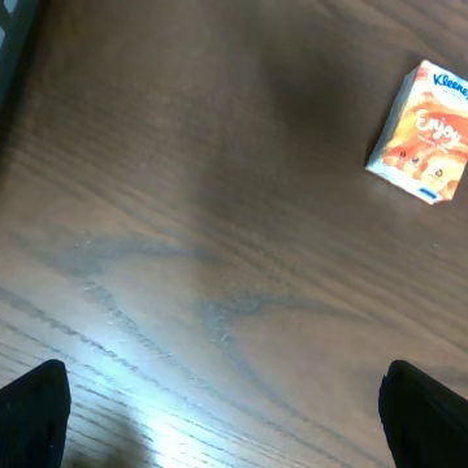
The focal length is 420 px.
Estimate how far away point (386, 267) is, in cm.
27.3
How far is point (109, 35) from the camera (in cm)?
27.3
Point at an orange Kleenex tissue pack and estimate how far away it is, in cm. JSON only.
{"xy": [423, 150], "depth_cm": 24.9}
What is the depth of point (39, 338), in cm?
25.5
